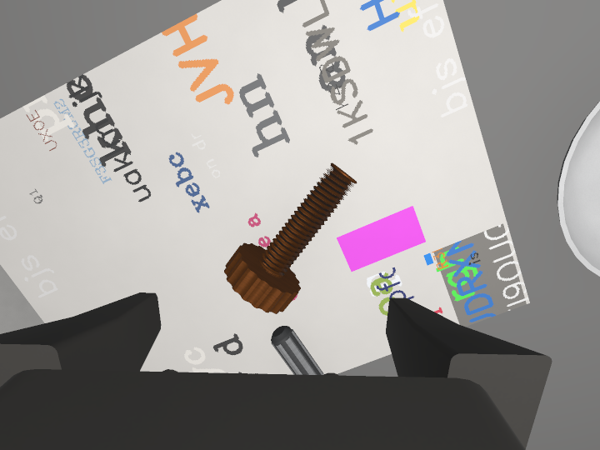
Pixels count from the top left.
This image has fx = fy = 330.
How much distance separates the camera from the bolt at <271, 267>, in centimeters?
20.0 centimeters
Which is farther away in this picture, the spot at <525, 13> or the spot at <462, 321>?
the spot at <462, 321>
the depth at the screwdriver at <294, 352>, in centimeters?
23.6 centimeters
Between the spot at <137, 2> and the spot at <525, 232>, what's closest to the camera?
the spot at <137, 2>
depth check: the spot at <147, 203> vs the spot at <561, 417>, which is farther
the spot at <561, 417>
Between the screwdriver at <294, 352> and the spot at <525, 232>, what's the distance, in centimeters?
18.2 centimeters
